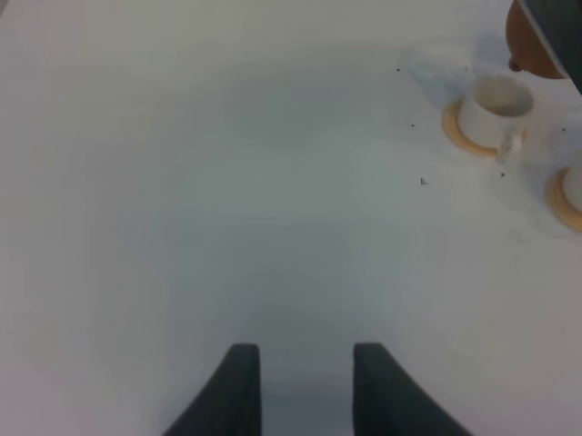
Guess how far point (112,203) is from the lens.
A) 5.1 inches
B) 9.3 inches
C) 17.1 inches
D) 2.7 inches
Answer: C) 17.1 inches
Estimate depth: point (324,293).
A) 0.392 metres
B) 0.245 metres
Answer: A) 0.392 metres
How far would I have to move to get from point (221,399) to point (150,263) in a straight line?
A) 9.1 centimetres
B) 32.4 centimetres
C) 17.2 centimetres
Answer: B) 32.4 centimetres
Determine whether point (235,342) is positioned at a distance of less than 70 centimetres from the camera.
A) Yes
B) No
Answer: A) Yes
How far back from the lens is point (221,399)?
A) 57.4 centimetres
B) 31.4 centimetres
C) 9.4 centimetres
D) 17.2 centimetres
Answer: C) 9.4 centimetres
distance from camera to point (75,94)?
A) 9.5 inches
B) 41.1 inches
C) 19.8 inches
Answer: C) 19.8 inches
